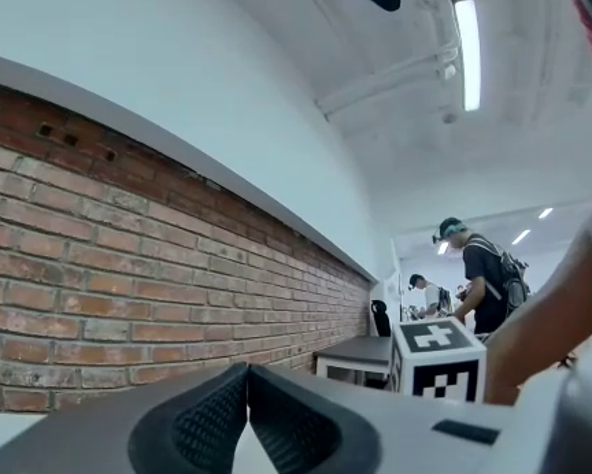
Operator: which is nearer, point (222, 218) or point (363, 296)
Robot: point (222, 218)
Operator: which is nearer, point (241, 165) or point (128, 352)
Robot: point (128, 352)
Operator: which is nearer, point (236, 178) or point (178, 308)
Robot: point (178, 308)
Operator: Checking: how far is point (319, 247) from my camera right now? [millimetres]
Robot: 1565
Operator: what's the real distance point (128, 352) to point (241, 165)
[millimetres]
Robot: 701
